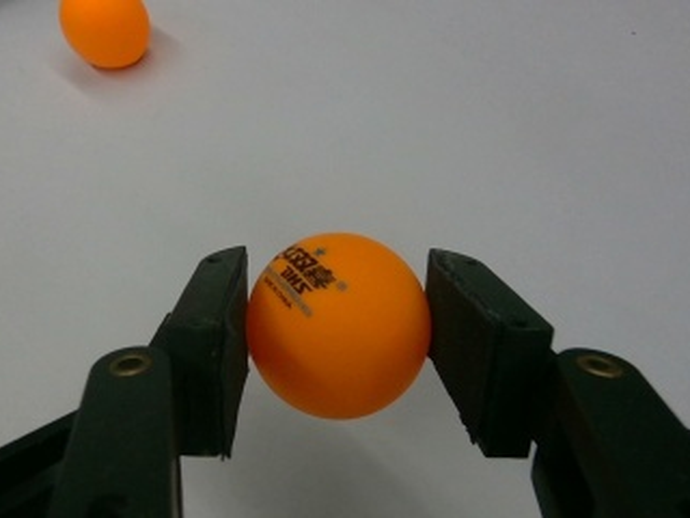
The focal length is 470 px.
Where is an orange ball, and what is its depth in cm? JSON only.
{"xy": [339, 309], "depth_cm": 7.1}
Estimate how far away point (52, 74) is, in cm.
23.0
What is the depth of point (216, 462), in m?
0.145
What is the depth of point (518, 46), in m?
0.245
